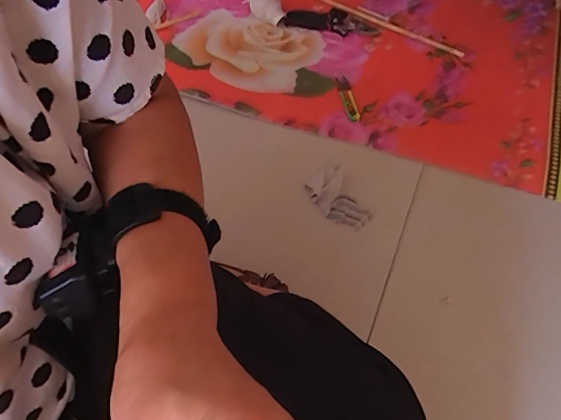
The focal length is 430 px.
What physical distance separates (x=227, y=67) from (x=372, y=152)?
14.08 inches

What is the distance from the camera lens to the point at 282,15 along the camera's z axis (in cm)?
96.8

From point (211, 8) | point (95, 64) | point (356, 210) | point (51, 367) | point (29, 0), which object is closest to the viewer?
point (29, 0)

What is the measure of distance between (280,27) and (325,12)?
10.8 cm

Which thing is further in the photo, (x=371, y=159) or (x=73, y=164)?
(x=371, y=159)

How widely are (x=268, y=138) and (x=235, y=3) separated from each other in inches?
13.98

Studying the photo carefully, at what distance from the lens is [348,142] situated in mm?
853

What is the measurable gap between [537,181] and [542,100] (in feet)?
0.530

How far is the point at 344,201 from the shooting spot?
791 mm

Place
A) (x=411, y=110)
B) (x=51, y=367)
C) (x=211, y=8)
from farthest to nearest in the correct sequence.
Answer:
(x=211, y=8)
(x=411, y=110)
(x=51, y=367)

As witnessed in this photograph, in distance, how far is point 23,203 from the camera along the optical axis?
0.748ft

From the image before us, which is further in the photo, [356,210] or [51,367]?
[356,210]

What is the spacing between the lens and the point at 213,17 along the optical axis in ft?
3.208

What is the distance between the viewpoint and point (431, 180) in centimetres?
77.6

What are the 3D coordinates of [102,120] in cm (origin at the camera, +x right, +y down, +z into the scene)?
(-12.5, -6.3, 30.3)

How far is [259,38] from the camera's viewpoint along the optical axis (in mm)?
974

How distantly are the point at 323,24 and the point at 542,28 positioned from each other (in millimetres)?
540

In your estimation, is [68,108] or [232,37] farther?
[232,37]

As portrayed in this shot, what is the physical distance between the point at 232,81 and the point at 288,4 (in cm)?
25.4

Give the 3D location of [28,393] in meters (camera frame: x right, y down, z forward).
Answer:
(-0.178, 0.130, 0.303)

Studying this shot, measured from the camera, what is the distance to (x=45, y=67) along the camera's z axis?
0.790 ft

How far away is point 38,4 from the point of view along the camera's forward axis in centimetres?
21.1

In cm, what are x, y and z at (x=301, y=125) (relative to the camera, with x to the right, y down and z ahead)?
(4.2, -17.0, 86.5)
